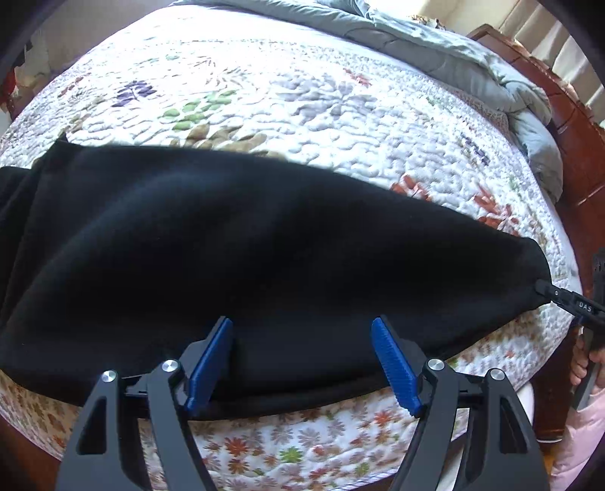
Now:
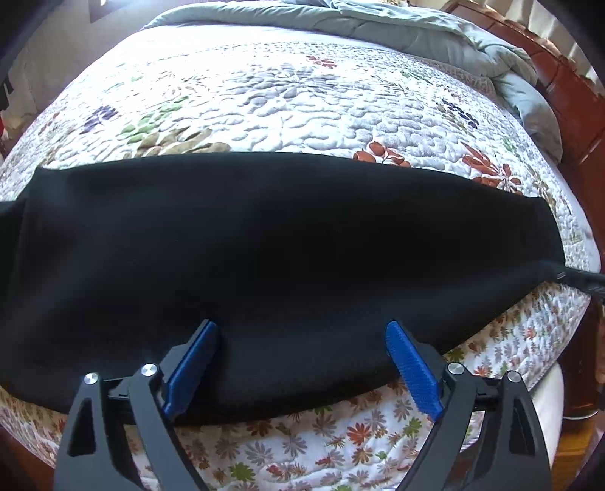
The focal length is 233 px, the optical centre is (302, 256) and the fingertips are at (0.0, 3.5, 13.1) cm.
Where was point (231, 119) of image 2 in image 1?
[284, 127]
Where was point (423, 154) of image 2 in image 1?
[444, 190]
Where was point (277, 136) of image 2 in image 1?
[328, 155]
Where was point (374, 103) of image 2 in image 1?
[407, 133]
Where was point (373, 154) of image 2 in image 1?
[406, 187]
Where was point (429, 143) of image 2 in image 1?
[449, 181]
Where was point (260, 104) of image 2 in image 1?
[309, 117]
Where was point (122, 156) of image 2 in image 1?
[168, 142]
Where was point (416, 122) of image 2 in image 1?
[440, 158]
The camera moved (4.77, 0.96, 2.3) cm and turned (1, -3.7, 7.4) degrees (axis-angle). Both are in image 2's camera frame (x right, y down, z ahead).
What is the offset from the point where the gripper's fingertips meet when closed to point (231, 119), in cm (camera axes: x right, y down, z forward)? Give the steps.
In image 1: (284, 127)
Lens distortion: too large to triangulate
Depth: about 18.9 cm
Right of the camera: about -6.9 cm
Down from the camera: about -13.4 cm
Offset = (right, down, depth) - fingertips = (-6.9, -13.4, 18.9) - (0.0, 3.5, 13.1) = (-6.9, -16.9, 5.8) cm
Would closing now pinch that exact spot? no
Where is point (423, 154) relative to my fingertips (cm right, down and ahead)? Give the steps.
In image 1: (444, 190)
Lens distortion: too large to triangulate
Depth: about 20.1 cm
Right of the camera: about 12.6 cm
Down from the camera: about -10.7 cm
Offset = (right, down, depth) - fingertips = (12.6, -10.7, 20.1) - (0.0, 3.5, 13.1) = (12.6, -14.2, 7.0) cm
Would closing now pinch that exact spot? no
